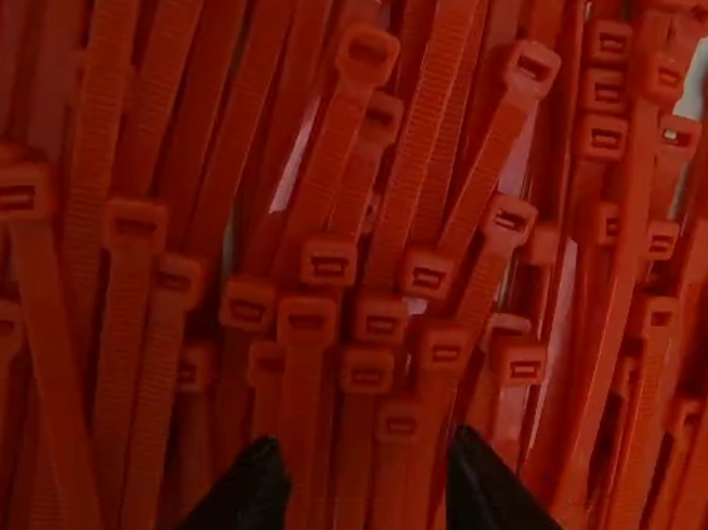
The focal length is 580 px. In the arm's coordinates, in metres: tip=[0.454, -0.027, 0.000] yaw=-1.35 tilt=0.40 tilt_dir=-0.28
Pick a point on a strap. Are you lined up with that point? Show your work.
Strap: pixel (17, 193)
Where the gripper would land: (357, 437)
Gap right in the picture ≈ -0.051 m
Gap up in the picture ≈ 0.044 m
Picture right, in the arm's axes = (cos(yaw), sin(yaw)) = (cos(-1.35), sin(-1.35)) = (0.219, -0.976)
Picture up, in the arm's axes = (-sin(yaw), cos(yaw)) = (0.976, 0.219)
Move = gap right × picture right + gap up × picture up = -0.051 × (0.219, -0.976) + 0.044 × (0.976, 0.219) = (0.032, 0.059) m
Goal = tip + move = (0.454, -0.027) + (0.032, 0.059) = (0.486, 0.032) m
Length of the move = √(0.032² + 0.059²) = 0.067 m
Lined up (within 0.02 m)? 0.067 ≥ 0.02, so no
